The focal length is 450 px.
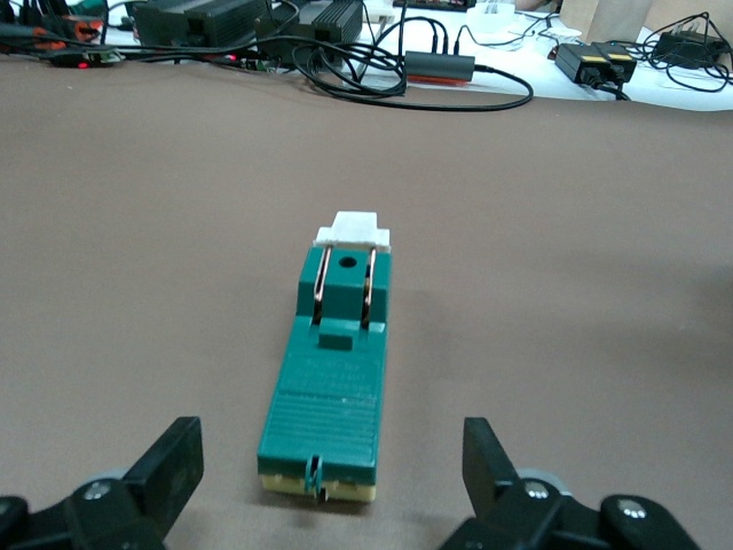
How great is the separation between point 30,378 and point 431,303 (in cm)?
20.6

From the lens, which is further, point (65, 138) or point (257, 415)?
point (65, 138)

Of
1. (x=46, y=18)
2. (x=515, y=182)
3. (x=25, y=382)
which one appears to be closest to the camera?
(x=25, y=382)

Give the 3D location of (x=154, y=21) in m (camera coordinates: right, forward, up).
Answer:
(-0.307, 0.626, 0.368)

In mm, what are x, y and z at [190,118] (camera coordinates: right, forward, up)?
(-185, 456, 166)

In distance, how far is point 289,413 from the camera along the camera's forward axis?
16.7cm

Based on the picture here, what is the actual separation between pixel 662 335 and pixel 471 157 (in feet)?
0.761

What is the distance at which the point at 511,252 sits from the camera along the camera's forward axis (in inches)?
11.89

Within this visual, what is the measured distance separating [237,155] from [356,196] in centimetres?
12.6

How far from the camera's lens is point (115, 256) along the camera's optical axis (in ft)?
0.921

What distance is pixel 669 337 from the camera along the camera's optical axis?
0.247m

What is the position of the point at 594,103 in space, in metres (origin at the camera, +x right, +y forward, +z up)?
(0.280, 0.547, 0.219)

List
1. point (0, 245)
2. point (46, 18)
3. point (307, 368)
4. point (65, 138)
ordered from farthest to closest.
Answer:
point (46, 18)
point (65, 138)
point (0, 245)
point (307, 368)

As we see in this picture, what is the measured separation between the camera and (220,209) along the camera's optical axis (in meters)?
0.329

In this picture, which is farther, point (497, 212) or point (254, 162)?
point (254, 162)

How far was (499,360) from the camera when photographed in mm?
230

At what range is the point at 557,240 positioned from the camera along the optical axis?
31.7 cm

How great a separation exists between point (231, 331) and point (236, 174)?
0.590ft

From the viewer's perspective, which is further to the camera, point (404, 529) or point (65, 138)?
point (65, 138)

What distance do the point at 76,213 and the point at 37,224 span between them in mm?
24

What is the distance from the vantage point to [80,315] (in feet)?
0.789

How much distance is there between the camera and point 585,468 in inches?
7.34

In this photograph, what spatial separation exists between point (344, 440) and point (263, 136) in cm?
34.6
